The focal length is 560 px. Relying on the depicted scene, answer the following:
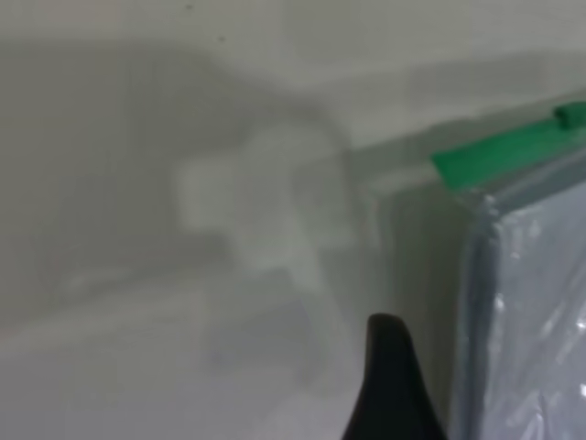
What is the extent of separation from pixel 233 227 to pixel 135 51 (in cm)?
5.4

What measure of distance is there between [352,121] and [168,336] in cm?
8.6

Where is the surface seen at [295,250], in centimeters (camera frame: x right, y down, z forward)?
(-0.1, 0.7, 17.3)

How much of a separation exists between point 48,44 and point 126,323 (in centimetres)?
7.4

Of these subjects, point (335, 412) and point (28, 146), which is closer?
point (28, 146)

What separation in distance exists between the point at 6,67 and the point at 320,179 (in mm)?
90

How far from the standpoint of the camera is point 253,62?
0.535 feet

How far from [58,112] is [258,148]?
0.054 metres

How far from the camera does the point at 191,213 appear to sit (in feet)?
0.520

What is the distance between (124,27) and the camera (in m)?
0.148

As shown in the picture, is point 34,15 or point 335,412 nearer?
point 34,15

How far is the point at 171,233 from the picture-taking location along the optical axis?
0.156 m

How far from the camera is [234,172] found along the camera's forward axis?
0.535 ft

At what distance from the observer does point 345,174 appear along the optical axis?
0.589 ft

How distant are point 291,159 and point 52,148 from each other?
6.6cm

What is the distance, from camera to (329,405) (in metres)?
0.181

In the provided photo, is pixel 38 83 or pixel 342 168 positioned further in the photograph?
pixel 342 168

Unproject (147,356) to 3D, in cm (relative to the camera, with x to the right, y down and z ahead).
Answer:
(-4.2, 3.6, 15.6)

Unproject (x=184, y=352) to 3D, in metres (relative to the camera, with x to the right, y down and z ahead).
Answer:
(-0.033, 0.036, 0.160)

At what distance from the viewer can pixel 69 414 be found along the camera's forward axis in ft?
0.485

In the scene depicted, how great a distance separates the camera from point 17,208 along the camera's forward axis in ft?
0.460
